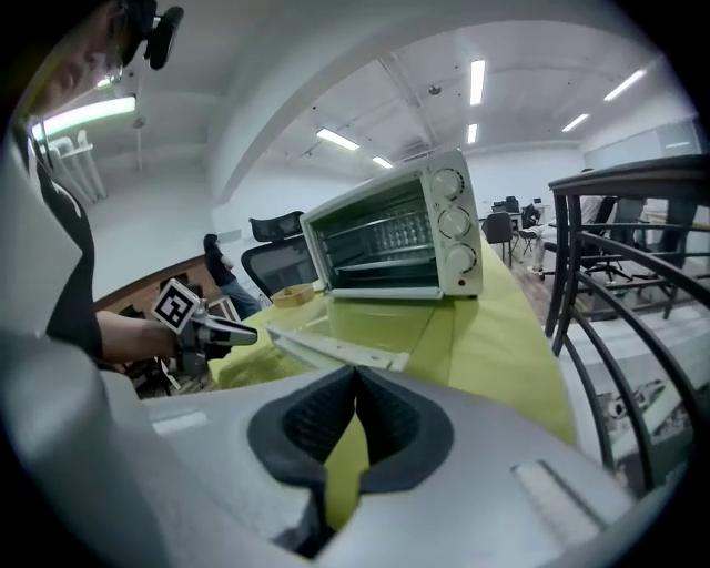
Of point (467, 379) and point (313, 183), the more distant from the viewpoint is point (313, 183).
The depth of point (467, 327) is 232 mm.
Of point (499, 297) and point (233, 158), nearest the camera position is point (499, 297).
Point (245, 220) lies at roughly 2633 mm from the camera.
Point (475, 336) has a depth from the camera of 208 mm.
